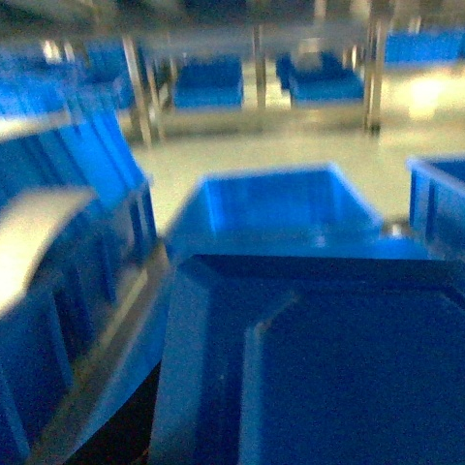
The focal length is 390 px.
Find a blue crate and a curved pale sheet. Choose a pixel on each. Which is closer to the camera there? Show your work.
Blue crate: pixel (308, 207), depth ≈ 92.5 cm
Curved pale sheet: pixel (23, 232), depth ≈ 44.1 cm
Depths: 44.1 < 92.5
Closer to the camera: curved pale sheet
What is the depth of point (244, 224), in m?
0.94
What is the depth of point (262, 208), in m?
0.93
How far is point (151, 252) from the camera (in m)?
0.84
